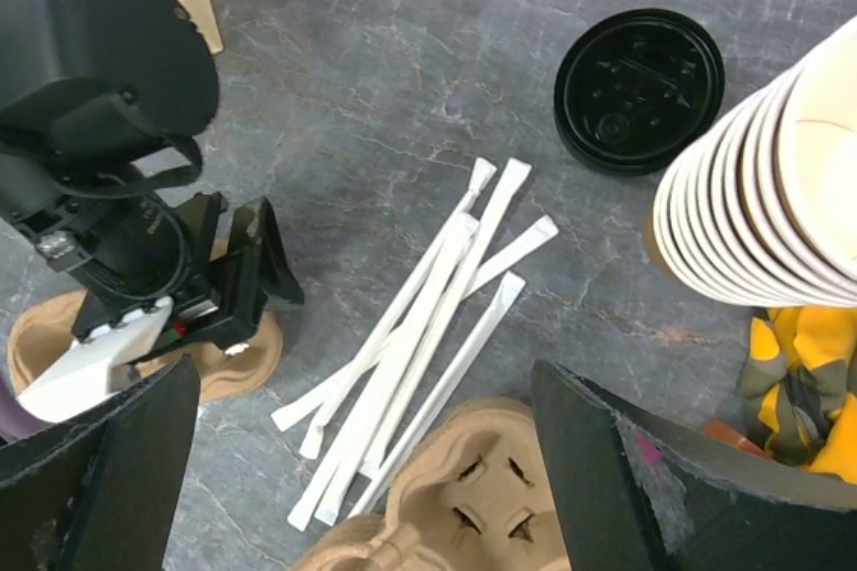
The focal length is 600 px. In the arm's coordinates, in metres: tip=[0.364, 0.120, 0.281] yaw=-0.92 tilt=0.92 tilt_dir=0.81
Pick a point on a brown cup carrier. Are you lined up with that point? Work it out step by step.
Brown cup carrier: at (462, 556)
Going straight down, the gripper lands at: (446, 338)
Gap right in the picture ≈ 0.014 m
Gap up in the picture ≈ -0.121 m
Picture right, in the arm's axes = (cos(yaw), sin(yaw)) = (cos(-0.92), sin(-0.92)) = (0.606, -0.796)
Picture up, in the arm's axes = (-sin(yaw), cos(yaw)) = (0.796, 0.606)
Move = gap right · picture right + gap up · picture up = 0.014 · (0.606, -0.796) + (-0.121) · (0.796, 0.606) = (-0.088, -0.084) m
New position = tip + move = (0.364, 0.120) + (-0.088, -0.084) = (0.276, 0.036) m
Distance to move = √((-0.088)² + (-0.084)²) = 0.122 m
Lined up (within 0.02 m)? 0.122 ≥ 0.02, so no
